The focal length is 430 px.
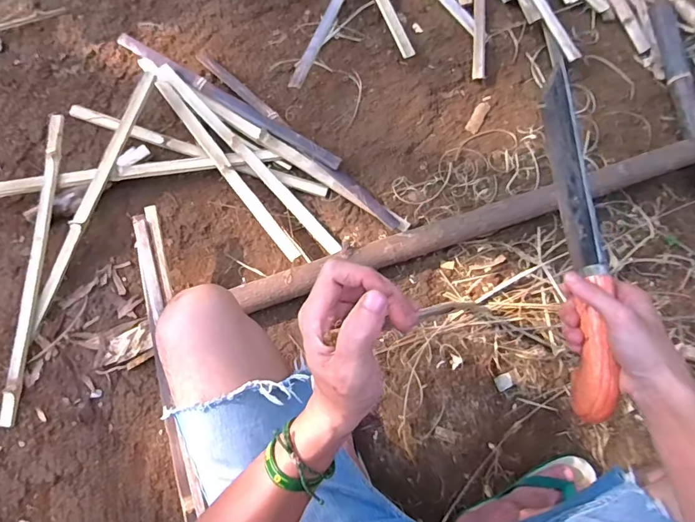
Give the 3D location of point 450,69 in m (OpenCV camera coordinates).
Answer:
(0.255, -0.472, 1.061)

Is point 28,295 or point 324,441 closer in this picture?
point 324,441

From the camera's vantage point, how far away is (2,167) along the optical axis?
1.011 m

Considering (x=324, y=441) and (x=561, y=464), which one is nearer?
(x=324, y=441)

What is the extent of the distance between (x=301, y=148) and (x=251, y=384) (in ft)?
2.074

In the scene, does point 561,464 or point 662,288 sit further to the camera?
point 662,288

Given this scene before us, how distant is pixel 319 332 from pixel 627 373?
0.299 metres

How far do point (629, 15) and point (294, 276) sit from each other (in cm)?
113.4

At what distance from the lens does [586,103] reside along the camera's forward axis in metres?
1.035

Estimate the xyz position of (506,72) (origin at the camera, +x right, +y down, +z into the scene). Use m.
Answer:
(0.399, -0.471, 1.076)

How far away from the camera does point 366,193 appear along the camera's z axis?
0.940 m

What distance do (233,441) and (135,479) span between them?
1.652ft

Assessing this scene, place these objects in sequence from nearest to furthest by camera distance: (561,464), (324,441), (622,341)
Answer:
(324,441), (622,341), (561,464)

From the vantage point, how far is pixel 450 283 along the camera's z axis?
3.000 feet

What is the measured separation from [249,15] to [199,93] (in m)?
0.281

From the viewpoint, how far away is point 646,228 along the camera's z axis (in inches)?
37.71

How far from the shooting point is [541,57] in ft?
3.529

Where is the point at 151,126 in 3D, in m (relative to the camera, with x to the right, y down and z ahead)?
(-0.469, -0.322, 1.031)

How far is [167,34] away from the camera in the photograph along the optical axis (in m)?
1.100

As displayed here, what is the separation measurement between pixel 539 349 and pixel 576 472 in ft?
0.724

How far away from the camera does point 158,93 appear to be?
3.416 ft

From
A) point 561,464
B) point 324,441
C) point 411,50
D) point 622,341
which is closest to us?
point 324,441

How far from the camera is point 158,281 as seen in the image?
0.837 metres
